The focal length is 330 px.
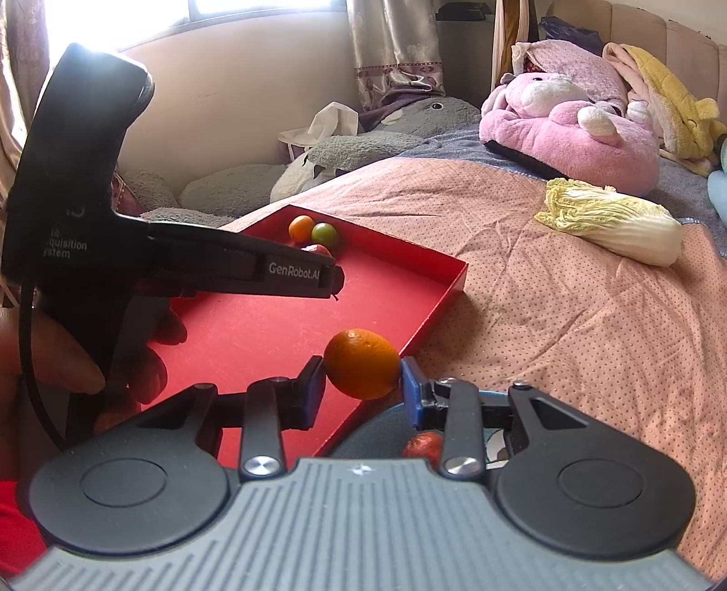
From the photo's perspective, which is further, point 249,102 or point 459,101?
point 459,101

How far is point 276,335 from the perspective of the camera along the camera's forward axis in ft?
0.951

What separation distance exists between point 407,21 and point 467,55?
1.707 ft

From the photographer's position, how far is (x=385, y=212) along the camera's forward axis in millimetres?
431

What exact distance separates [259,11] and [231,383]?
4.513 feet

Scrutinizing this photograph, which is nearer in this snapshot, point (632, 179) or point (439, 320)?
point (439, 320)

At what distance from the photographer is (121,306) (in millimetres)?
104

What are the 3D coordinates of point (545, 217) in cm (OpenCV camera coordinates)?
(24.2, -9.1, 39.7)

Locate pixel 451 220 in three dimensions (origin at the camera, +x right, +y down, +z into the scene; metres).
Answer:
(0.112, -0.083, 0.416)

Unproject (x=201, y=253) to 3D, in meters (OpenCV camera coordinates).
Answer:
(-0.049, -0.010, 0.096)

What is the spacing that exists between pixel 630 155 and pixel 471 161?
286 millimetres

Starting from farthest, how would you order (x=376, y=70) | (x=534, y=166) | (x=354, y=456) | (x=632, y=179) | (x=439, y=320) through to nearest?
(x=376, y=70) > (x=534, y=166) > (x=632, y=179) > (x=439, y=320) > (x=354, y=456)

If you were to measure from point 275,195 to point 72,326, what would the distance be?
997mm

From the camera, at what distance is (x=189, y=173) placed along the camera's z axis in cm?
109.2

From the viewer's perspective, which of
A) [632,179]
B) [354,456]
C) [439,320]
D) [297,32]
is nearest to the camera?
[354,456]

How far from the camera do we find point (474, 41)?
1.369 meters

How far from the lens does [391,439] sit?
202 millimetres

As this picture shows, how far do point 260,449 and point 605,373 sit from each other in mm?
281

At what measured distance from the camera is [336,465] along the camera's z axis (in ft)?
0.189

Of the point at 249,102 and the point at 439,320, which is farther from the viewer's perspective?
the point at 249,102

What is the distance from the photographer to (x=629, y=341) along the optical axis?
0.240 metres

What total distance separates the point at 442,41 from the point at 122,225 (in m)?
1.899

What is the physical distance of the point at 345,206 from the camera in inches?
17.82
